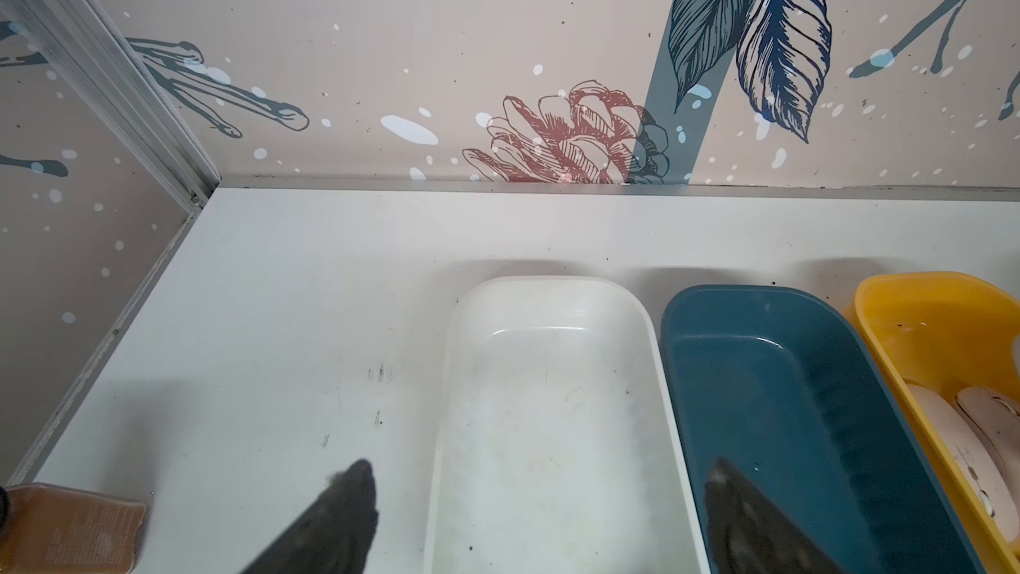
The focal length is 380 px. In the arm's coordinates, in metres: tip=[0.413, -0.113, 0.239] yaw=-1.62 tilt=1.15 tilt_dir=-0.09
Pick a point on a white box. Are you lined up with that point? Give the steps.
White box: pixel (544, 397)
Going straight down, the gripper lands at: (514, 548)
Error right in the image: about 0.023 m
Error up in the image: about 0.099 m
Image right, in the arm's axes = (cos(yaw), sin(yaw)) = (cos(-1.62), sin(-1.62)) = (-0.049, -0.999)
Image up, in the arm's axes = (-sin(yaw), cos(yaw)) = (0.999, -0.049)
Move = error right * image right + error up * image up = 0.023 * (-0.049, -0.999) + 0.099 * (0.999, -0.049) = (0.098, -0.028) m
Goal = tip + move = (0.413, -0.113) + (0.098, -0.028) = (0.511, -0.141) m
Distance to move = sqrt(0.098^2 + (-0.028)^2) = 0.102 m
Lined up (within 0.02 m)? 0.102 >= 0.02, so no
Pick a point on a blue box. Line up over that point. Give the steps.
Blue box: pixel (819, 397)
Going straight down, the gripper lands at: (514, 548)
Error right in the image: about 0.266 m
Error up in the image: about 0.100 m
Image right, in the arm's axes = (cos(yaw), sin(yaw)) = (cos(-1.62), sin(-1.62)) = (-0.049, -0.999)
Image up, in the arm's axes = (-sin(yaw), cos(yaw)) = (0.999, -0.049)
Move = error right * image right + error up * image up = 0.266 * (-0.049, -0.999) + 0.100 * (0.999, -0.049) = (0.087, -0.271) m
Goal = tip + move = (0.413, -0.113) + (0.087, -0.271) = (0.500, -0.384) m
Distance to move = sqrt(0.087^2 + (-0.271)^2) = 0.285 m
Lined up already (within 0.02 m)? 0.285 >= 0.02, so no
